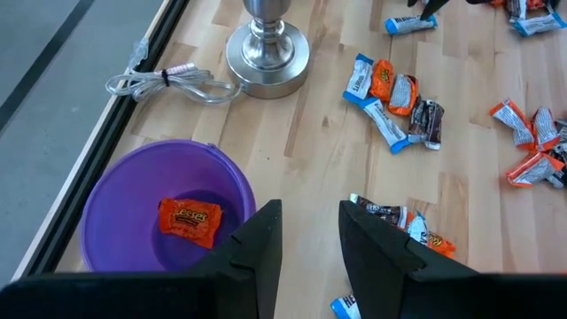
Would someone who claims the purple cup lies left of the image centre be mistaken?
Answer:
No.
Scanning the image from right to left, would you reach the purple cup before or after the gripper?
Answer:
After.
